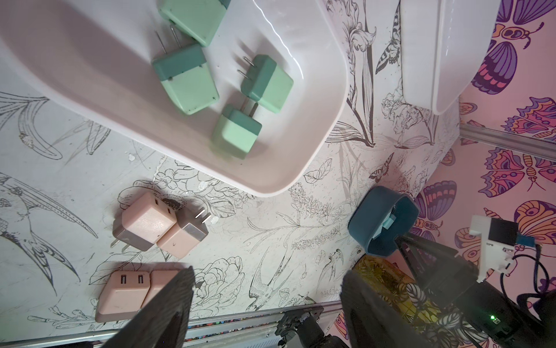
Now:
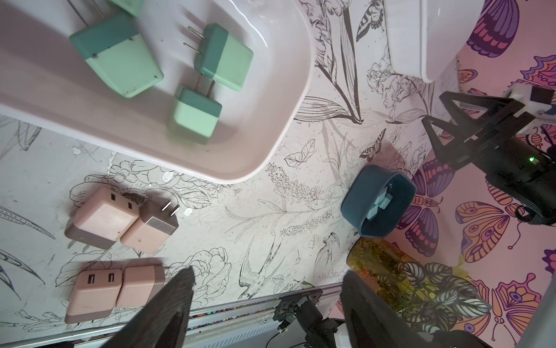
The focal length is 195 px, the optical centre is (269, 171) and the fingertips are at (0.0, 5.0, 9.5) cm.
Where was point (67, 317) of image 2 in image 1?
[98, 316]
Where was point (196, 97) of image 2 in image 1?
[242, 116]
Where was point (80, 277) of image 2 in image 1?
[112, 277]
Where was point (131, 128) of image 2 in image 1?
[184, 140]
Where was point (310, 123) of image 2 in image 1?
[329, 144]
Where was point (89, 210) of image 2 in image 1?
[137, 213]
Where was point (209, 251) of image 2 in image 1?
[227, 259]
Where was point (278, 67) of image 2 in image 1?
[311, 93]
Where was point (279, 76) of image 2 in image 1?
[311, 102]
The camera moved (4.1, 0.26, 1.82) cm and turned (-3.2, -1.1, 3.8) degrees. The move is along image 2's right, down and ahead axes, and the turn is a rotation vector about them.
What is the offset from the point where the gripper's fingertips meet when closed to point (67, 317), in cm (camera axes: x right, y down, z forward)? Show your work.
Same point in image 1: (98, 316)
Lens distortion: small
Without the rotation = (98, 316) rotated by (3.2, 1.1, -3.8) degrees = (120, 308)
Disparity in x = 120 - 67 = 53 px
Pixels from centre = 120 - 269 = -149 px
Depth = (focal length · move right - pixels from centre · move ahead) / disparity = (195 · 4.1 - (-149) · 1.82) / 53 = (799.5 - (-271.18)) / 53 = 1070.68 / 53 = 20.2 cm
Right of the camera ≈ -20.9 cm
Down from the camera ≈ 14.3 cm
Offset = (right, down, depth) - fingertips = (-20.9, 14.3, 20.2) - (0.0, 5.0, 9.5) = (-20.9, 9.3, 10.7) cm
Between the fingers? no
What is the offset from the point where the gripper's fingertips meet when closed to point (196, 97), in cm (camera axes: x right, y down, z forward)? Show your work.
Same point in image 1: (242, 116)
Lens distortion: small
Without the rotation = (242, 116) rotated by (3.2, 1.1, -3.8) degrees = (241, 106)
Disparity in x = 241 - 196 = 45 px
Pixels from centre = 241 - 269 = -28 px
Depth = (focal length · move right - pixels from centre · move ahead) / disparity = (195 · 4.1 - (-28) · 1.82) / 45 = (799.5 - (-50.96)) / 45 = 850.46 / 45 = 18.9 cm
Right of the camera ≈ -7.0 cm
Down from the camera ≈ -6.7 cm
Offset = (right, down, depth) - fingertips = (-7.0, -6.7, 18.9) - (0.0, 5.0, 9.5) = (-7.0, -11.7, 9.4) cm
Between the fingers? no
